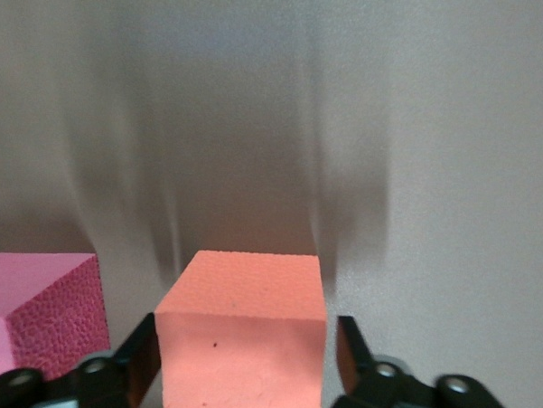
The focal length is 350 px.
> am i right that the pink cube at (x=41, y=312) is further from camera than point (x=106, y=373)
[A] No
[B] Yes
B
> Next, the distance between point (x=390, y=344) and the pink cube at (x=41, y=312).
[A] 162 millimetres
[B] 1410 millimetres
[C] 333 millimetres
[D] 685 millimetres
A
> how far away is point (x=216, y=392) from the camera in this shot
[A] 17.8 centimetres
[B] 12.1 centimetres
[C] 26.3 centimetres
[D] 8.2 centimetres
B
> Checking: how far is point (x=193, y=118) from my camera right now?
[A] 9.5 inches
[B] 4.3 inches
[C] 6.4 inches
C
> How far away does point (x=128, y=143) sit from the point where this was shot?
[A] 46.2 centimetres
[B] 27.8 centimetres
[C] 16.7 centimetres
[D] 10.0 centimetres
C
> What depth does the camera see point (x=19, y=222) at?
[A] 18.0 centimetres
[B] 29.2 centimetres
A
